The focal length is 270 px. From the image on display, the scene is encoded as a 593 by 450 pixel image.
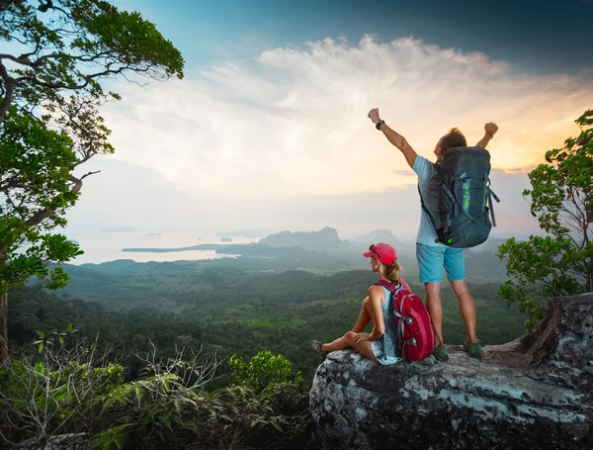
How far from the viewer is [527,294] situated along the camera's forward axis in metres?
5.10

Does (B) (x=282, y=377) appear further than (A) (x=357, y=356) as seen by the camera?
Yes

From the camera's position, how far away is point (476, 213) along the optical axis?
2.85 m

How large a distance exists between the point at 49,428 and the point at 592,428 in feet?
15.7

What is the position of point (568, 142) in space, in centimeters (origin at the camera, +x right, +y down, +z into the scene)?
(437, -132, 432)

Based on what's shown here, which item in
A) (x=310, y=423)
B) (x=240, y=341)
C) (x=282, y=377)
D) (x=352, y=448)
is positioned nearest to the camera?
(x=352, y=448)

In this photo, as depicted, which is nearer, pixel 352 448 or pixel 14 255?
pixel 352 448

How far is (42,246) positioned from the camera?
3918 mm

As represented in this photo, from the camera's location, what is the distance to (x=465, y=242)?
2803 mm

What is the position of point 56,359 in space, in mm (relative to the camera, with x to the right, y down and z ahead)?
(-2459, 1379, 2760)

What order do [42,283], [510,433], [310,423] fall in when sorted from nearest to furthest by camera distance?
[510,433] < [310,423] < [42,283]

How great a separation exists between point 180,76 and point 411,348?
7254 millimetres

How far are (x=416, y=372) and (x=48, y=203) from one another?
5.67 metres

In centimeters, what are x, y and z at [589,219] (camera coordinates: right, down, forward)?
(464, -9, 426)

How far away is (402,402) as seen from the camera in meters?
2.71

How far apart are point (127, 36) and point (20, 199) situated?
147 inches

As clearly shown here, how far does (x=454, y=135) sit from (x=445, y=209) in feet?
3.16

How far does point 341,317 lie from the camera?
2422 inches

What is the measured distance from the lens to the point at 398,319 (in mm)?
2871

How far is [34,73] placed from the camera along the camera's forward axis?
5.50 metres

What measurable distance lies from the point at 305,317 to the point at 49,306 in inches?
2087

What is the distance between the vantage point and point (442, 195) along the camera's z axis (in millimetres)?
2852
